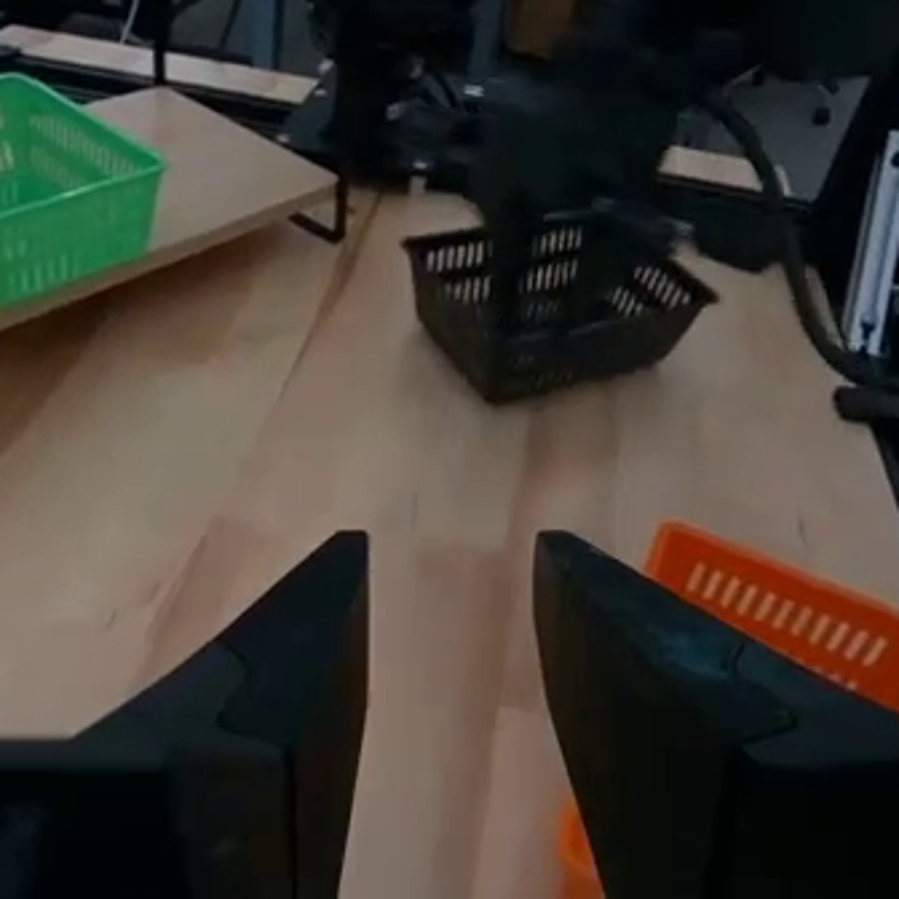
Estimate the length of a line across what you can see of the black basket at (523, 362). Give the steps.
Real span ≈ 16.6 cm
Edge pixels: (423, 325), (698, 280)
Span in the image = sqrt((698 - 423)^2 + (325 - 280)^2) = 279 px
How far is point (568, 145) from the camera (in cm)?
33.0
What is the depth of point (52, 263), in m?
0.437
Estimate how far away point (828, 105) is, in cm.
353.9
